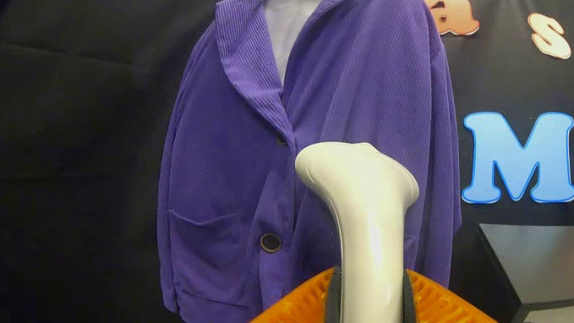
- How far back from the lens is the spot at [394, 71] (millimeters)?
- Its depth is about 242 mm.
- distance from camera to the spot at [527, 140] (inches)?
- 22.4 in from the camera.
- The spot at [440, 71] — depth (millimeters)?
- 243 mm, roughly.
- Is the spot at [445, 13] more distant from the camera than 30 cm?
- yes
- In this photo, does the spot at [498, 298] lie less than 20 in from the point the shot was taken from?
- yes
